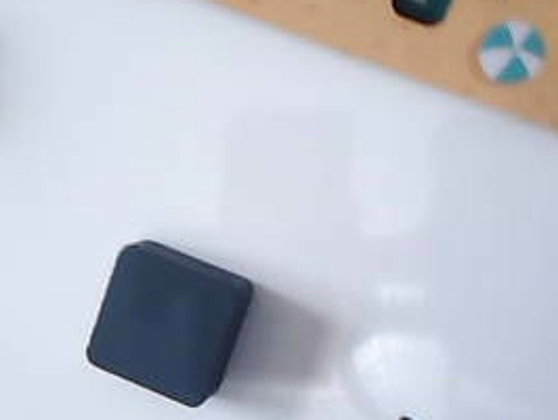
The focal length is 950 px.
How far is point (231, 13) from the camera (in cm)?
22.4
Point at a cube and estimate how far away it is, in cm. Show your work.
Position in the image: (170, 322)
Endpoints: (103, 297), (236, 350)
Span in pixels = √((236 − 103)² + (350 − 297)²) = 143 px
True span ≈ 3.4 cm
Distance = focal length × true span / span in pixels = 950 × 3.4 / 143 = 22.6 cm
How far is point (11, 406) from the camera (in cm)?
25.4
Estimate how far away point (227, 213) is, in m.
0.232
